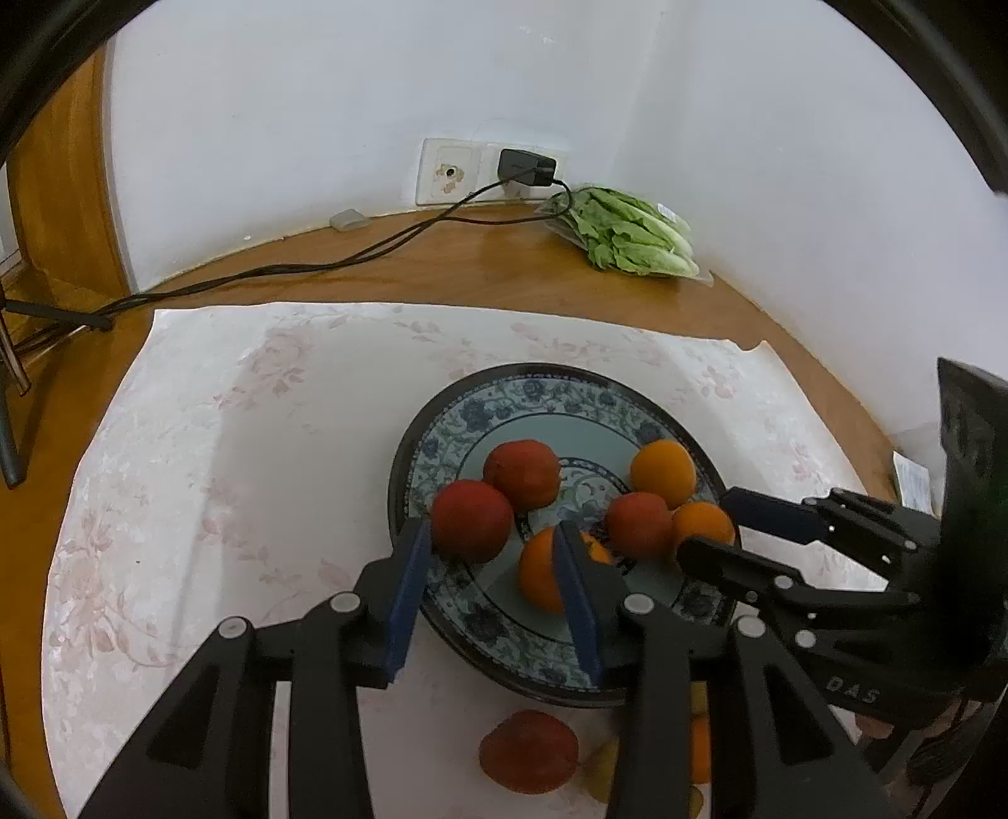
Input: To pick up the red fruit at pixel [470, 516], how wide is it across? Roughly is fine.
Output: 1 in
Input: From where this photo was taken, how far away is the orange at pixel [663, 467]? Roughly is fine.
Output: 7 in
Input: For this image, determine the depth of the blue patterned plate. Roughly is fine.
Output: 8 in
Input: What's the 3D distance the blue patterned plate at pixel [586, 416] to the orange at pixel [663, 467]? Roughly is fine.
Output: 2 in
